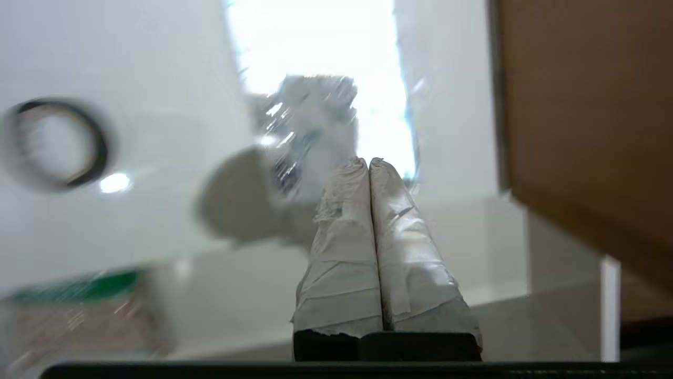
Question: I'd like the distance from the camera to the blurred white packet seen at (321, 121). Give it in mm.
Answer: 252

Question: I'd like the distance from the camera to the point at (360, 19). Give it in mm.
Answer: 232

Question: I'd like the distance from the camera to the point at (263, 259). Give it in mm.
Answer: 507

